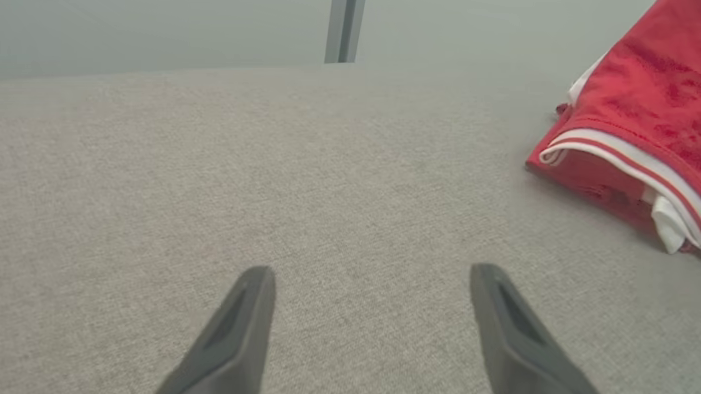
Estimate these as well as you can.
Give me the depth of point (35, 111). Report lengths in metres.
That's 0.286 m.
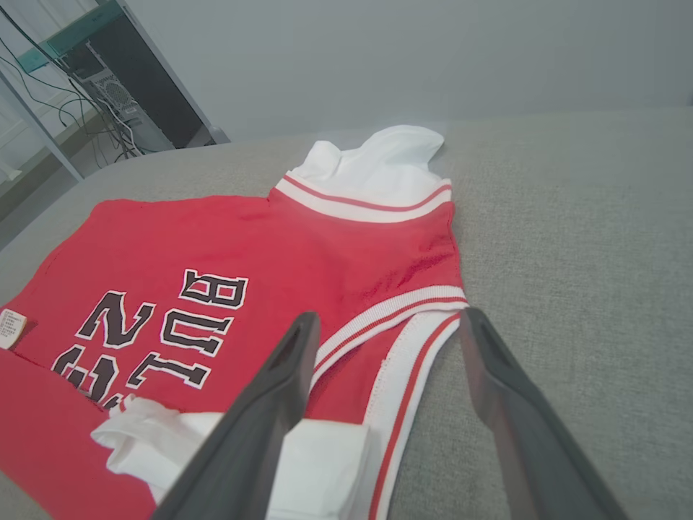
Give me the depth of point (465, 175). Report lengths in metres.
That's 0.259 m.
